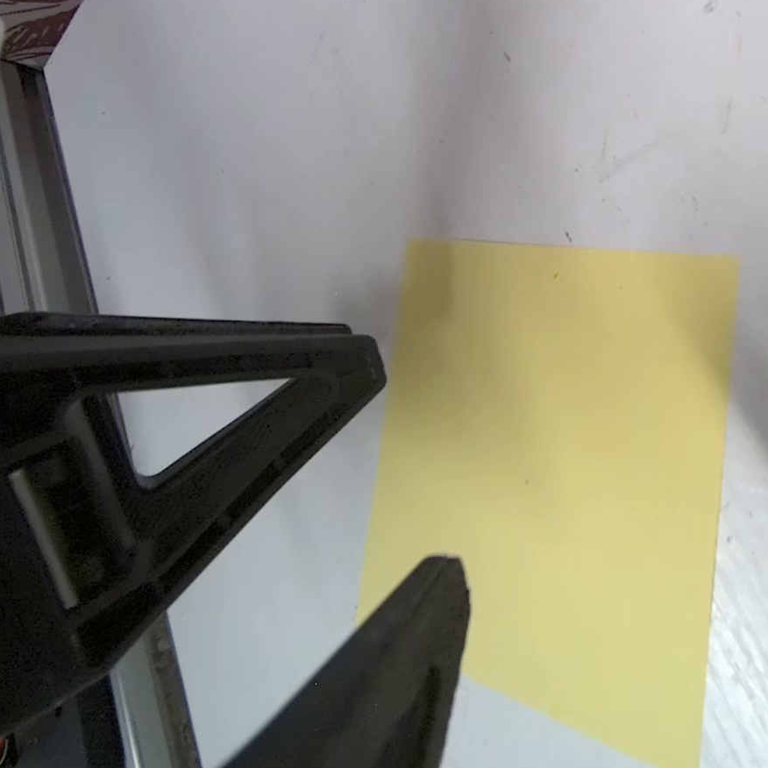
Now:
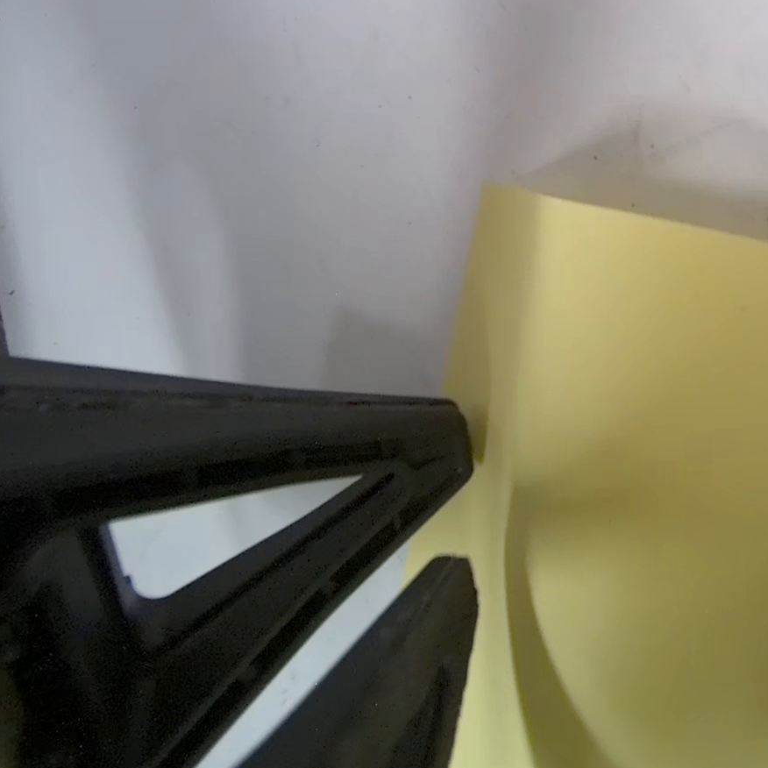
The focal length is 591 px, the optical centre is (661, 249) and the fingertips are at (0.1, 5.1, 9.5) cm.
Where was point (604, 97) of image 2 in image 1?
[576, 127]
